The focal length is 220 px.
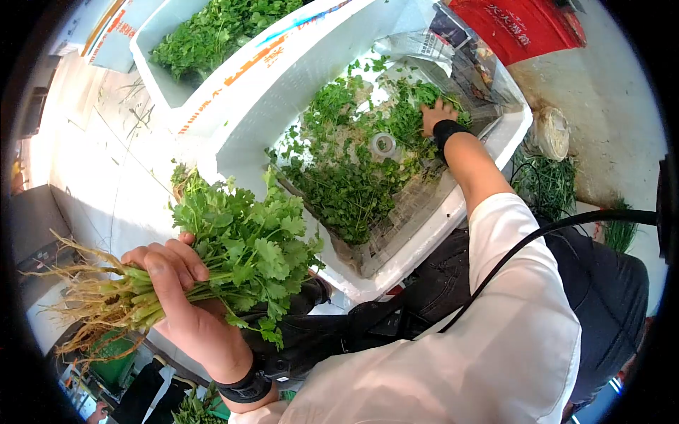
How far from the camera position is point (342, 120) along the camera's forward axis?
22.60 inches

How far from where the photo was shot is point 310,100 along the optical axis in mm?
535

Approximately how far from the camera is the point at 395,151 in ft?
1.983

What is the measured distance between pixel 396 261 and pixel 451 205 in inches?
6.06

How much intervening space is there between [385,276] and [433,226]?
0.440ft

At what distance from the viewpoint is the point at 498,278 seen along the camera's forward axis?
16.1cm

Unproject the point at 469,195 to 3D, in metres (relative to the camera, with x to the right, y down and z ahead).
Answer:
(0.181, -0.021, 0.272)

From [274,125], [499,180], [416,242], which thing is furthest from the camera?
[274,125]

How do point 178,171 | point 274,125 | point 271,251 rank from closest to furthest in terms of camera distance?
point 271,251
point 274,125
point 178,171

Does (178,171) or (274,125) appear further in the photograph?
(178,171)

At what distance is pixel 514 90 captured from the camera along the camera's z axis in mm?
297

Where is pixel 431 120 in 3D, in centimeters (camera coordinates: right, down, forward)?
(22.7, -23.0, 49.2)

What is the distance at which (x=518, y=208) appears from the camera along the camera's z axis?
7.44 inches

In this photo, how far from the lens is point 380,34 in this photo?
44.9 centimetres

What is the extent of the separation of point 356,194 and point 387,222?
0.116 m

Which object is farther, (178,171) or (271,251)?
(178,171)

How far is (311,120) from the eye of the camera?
561 mm

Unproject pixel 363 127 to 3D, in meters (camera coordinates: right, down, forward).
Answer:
(0.059, -0.232, 0.582)

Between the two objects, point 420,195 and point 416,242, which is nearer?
point 416,242

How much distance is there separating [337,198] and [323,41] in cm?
40.2

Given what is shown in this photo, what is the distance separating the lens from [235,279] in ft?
0.519

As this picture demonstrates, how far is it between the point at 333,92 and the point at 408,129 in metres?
0.236

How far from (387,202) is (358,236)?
0.135 metres
